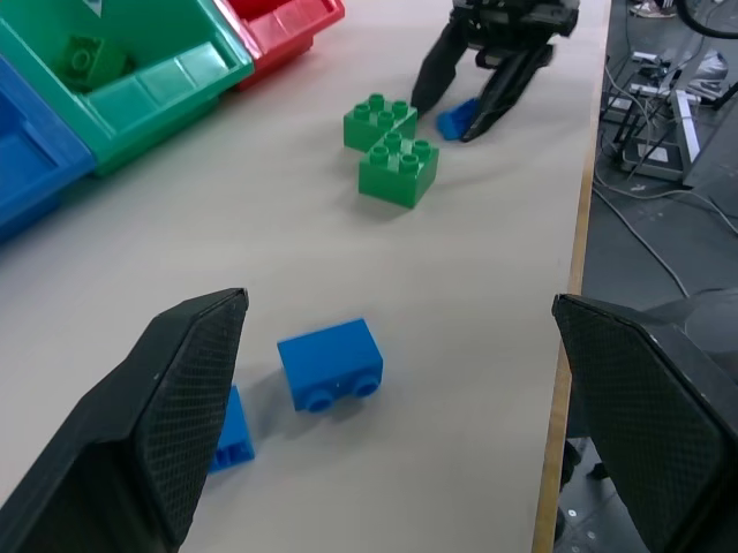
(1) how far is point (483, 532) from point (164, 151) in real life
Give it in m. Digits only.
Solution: 0.250
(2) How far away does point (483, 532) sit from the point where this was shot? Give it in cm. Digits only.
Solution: 12.4
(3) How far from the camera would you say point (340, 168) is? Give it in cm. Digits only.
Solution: 25.4
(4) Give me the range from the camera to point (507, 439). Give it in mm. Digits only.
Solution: 144
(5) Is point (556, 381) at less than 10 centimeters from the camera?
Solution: No.
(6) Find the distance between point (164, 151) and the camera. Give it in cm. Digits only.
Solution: 26.3
